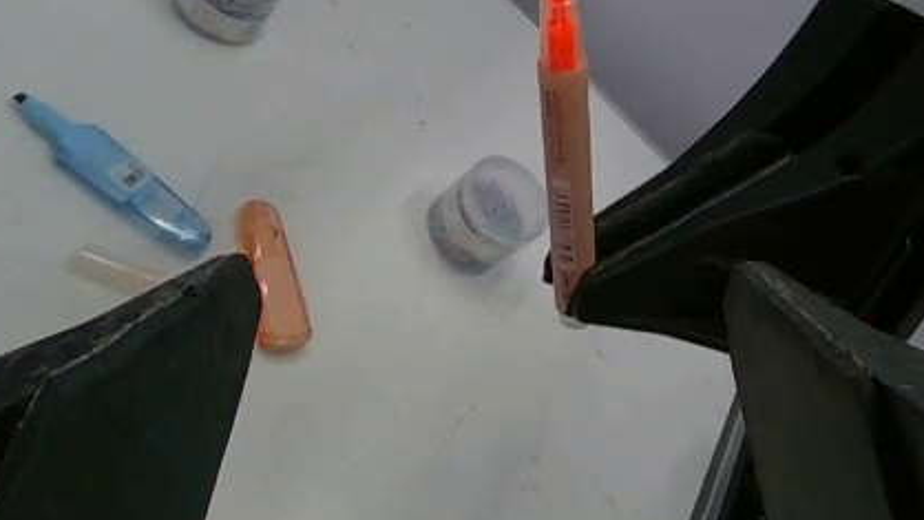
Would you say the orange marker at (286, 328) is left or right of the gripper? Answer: Hmm, left.
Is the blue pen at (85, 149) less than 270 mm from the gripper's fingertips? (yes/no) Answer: No.
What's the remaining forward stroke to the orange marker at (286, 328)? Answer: 13.6 cm ahead.
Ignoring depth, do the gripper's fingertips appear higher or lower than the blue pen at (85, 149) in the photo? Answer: In the photo, the gripper's fingertips appear lower than the blue pen at (85, 149).
